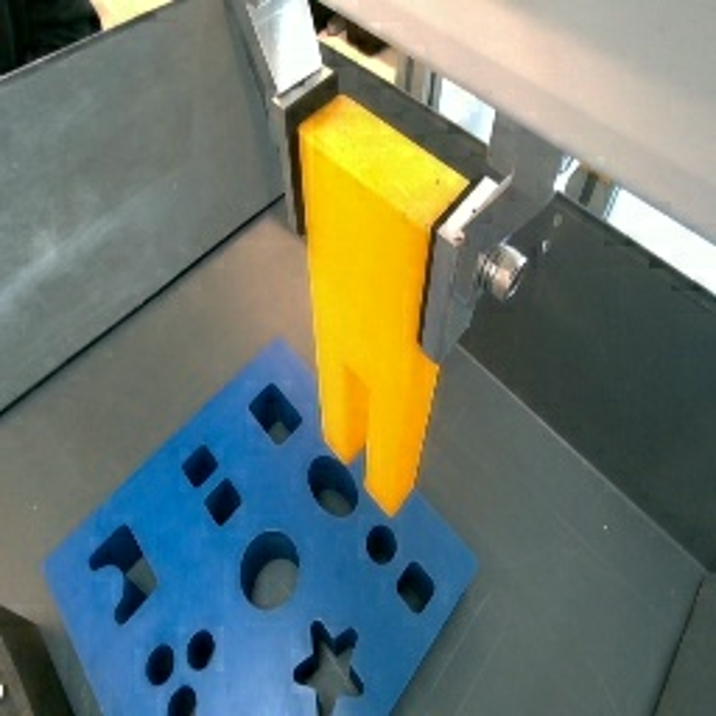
Tell me the distance from the viewpoint to the blue block located at (x=241, y=560). I need it in inches. Use a full sentence. The picture puts the blue block located at (x=241, y=560) at a depth of 12.3 inches.
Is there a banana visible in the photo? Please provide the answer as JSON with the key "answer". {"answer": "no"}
What distance is the point located at (x=378, y=420) from the camera at, in inches? Use a full sentence. The camera depth at the point located at (x=378, y=420) is 7.0 inches.
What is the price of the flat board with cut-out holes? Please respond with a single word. Unknown
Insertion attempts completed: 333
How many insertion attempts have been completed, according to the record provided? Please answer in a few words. 333 insertion attempts
What margin of depth does the surface at (x=695, y=574) have over the surface at (x=530, y=93), in inches? Use a full sentence. The surface at (x=695, y=574) sits deeper in the scene than the surface at (x=530, y=93), by 11.1 inches.
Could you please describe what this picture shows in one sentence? A gripper holds a yellow-orange piece with two prongs above a blue board with variously shaped holes, inside a grey-walled enclosure.
